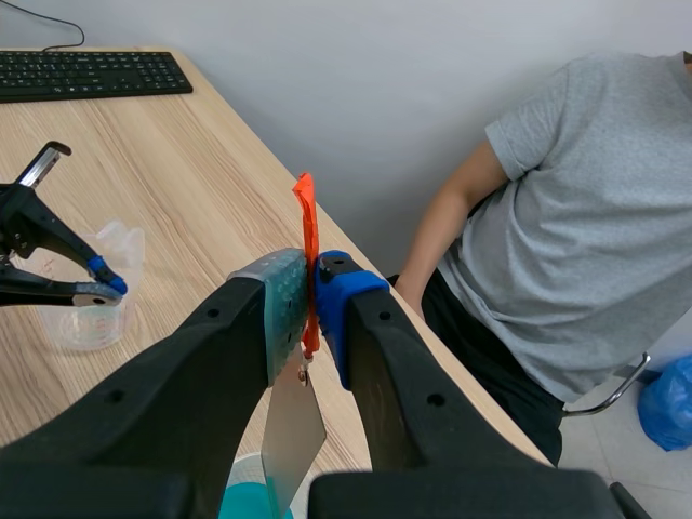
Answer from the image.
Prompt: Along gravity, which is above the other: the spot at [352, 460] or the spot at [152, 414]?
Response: The spot at [152, 414] is higher.

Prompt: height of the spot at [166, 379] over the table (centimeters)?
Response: Its height is 36.8 cm.

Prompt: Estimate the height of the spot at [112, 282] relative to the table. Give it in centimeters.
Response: Its height is 17.5 cm.

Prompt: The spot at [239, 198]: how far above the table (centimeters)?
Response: Its height is 0.0 cm.

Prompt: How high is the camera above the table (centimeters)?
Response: It's 43.7 cm up.

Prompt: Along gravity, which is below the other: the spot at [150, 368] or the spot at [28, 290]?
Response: It's the spot at [28, 290].

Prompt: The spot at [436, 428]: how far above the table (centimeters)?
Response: It's 38.2 cm up.

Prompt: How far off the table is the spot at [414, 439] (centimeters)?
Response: Its height is 38.1 cm.

